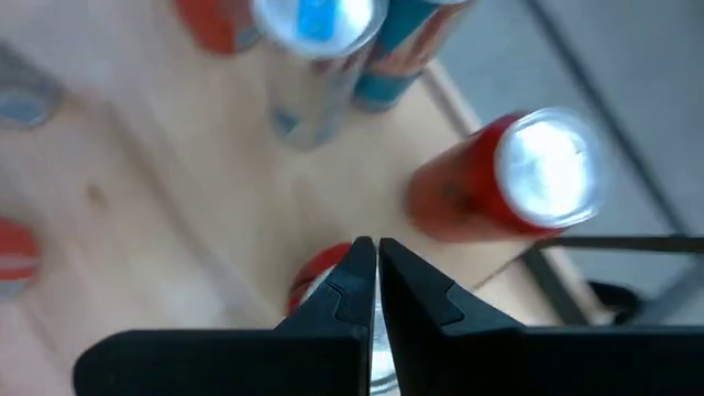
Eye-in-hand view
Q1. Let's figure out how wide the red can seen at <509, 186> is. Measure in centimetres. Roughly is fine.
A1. 6cm

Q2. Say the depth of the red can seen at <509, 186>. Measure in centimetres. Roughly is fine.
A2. 15cm

